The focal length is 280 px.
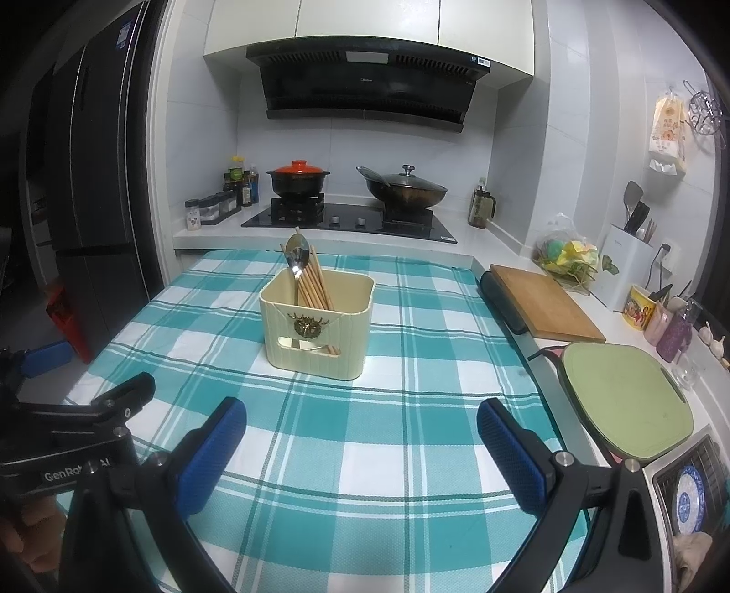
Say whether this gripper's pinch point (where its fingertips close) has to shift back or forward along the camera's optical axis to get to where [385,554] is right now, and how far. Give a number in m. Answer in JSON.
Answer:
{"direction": "forward", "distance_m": 0.080}

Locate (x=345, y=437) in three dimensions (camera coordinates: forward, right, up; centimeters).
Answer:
(33.9, -1.9, -15.7)

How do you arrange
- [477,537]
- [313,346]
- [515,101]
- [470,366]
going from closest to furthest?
[477,537], [313,346], [470,366], [515,101]

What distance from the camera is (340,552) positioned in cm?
21.0

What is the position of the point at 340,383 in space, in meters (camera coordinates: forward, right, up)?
(0.418, -0.031, -0.103)

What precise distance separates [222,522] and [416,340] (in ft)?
1.417

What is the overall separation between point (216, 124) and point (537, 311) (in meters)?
1.321

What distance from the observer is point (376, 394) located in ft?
1.328

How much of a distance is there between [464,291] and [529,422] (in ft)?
1.395

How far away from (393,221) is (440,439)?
832mm

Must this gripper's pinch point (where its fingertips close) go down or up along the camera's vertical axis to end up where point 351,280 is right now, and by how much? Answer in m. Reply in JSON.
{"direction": "up", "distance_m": 0.095}

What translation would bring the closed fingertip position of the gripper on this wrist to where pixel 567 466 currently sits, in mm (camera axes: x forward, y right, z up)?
(-73, 59, -7)

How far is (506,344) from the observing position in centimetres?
52.8

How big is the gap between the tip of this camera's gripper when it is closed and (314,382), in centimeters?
30.0

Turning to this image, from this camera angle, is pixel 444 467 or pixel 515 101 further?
pixel 515 101

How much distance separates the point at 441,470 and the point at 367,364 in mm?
213

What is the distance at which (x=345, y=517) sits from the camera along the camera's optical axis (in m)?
0.246

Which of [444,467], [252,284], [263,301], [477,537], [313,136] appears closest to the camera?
[477,537]

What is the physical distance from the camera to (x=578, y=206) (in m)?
0.722

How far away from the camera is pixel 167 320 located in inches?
19.60

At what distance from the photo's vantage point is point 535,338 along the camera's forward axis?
1.464ft

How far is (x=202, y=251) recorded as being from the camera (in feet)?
2.747

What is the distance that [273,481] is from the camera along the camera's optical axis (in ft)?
0.896

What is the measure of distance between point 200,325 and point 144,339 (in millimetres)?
131

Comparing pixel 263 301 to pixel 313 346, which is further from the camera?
pixel 313 346

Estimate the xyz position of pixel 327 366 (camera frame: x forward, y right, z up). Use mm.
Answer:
(413, -49, -76)

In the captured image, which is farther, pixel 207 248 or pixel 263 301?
pixel 207 248
